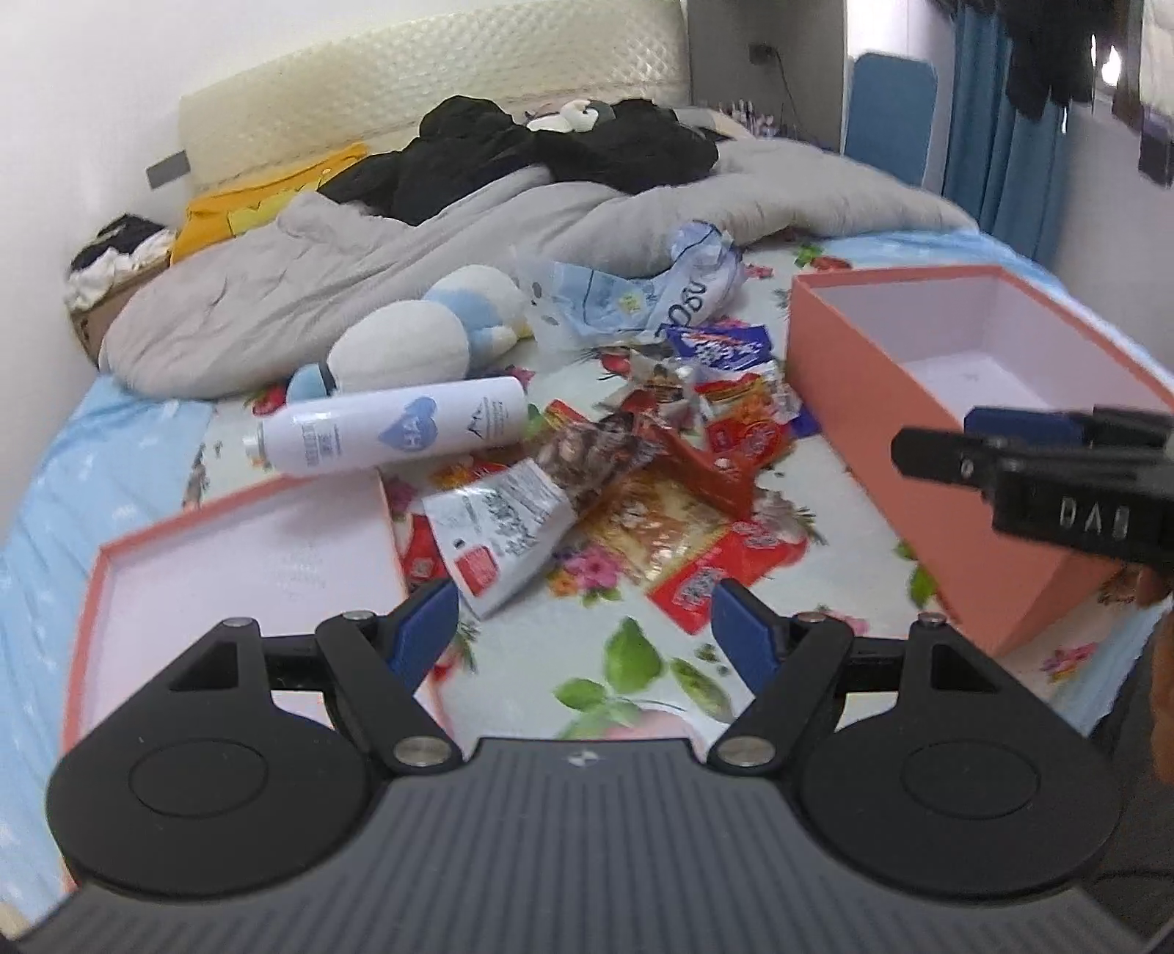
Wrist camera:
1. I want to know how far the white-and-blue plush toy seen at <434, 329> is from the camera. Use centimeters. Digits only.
46.0
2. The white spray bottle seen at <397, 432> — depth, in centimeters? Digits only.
39.8
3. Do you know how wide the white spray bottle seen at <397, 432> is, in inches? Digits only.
2.3
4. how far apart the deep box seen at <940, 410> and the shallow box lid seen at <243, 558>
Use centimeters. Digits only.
53.2
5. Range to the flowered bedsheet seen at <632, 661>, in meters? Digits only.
0.317
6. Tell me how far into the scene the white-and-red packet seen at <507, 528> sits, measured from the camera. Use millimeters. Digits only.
373
